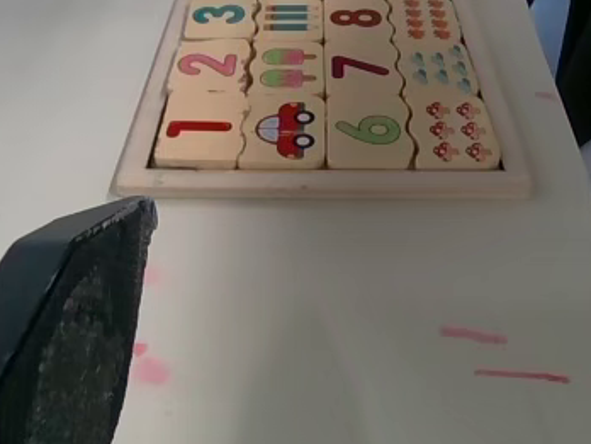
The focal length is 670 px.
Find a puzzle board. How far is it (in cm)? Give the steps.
Location: (323, 70)
Edges: (153, 64), (493, 64)
Span in the image = 493 - 153 = 340 px
True span ≈ 13.5 cm
Depth = focal length × true span / span in the image = 670 × 13.5 / 340 = 26.6 cm
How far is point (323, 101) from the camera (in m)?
0.247
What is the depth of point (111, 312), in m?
0.084
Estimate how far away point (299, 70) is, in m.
0.259
